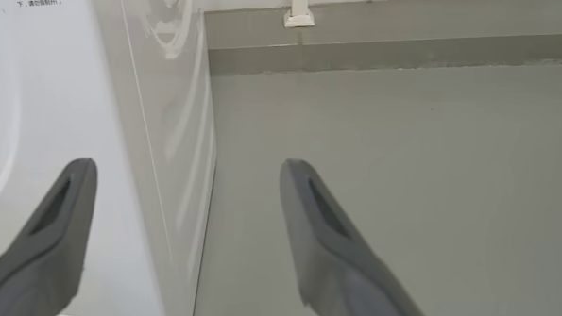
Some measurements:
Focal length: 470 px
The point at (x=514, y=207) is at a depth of 29.7 inches.
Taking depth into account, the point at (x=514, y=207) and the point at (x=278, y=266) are 14.0 inches apart.
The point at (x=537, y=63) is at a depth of 43.6 inches.
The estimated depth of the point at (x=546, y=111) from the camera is 37.7 inches.
